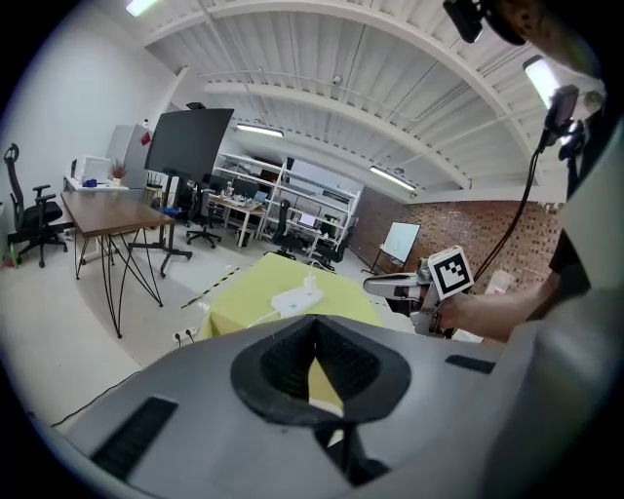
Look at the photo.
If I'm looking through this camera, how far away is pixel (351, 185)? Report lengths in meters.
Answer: Pixel (351, 185) is at a depth of 5.61 metres.
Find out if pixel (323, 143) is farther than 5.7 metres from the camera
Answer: no
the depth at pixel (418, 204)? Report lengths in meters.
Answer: Pixel (418, 204) has a depth from the camera of 3.51 metres.
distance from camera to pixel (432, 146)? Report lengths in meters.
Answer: The z-distance from the camera to pixel (432, 146) is 1.82 metres.
